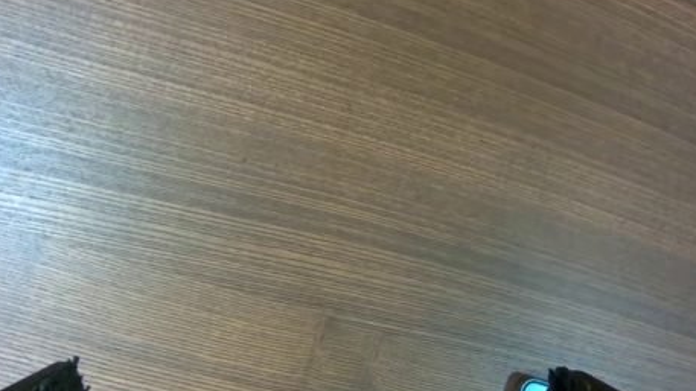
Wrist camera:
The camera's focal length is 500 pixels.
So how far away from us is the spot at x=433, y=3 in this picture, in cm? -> Roughly 33.0 centimetres.
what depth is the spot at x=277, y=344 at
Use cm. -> That's 28.7 centimetres.
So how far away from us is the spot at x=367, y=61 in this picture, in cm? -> Approximately 31.6 centimetres.
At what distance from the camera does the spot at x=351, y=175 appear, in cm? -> Roughly 30.7 centimetres.
